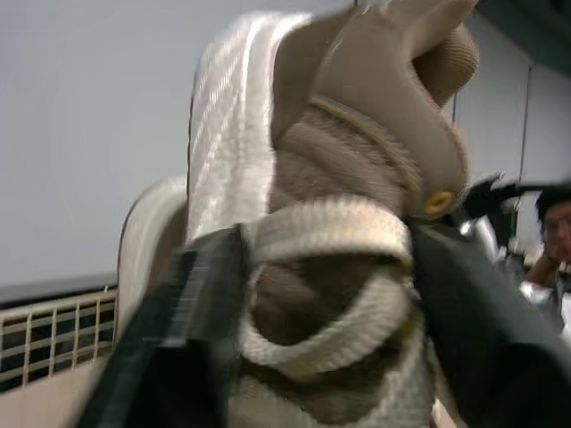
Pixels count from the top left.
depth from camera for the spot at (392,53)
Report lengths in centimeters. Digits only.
9.4
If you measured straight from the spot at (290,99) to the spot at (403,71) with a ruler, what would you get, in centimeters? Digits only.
3.3
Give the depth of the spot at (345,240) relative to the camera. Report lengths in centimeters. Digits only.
7.8
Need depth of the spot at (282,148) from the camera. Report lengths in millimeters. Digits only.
104
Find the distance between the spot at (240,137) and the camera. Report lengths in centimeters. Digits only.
11.0
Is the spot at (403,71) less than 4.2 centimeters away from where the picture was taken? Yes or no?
No.
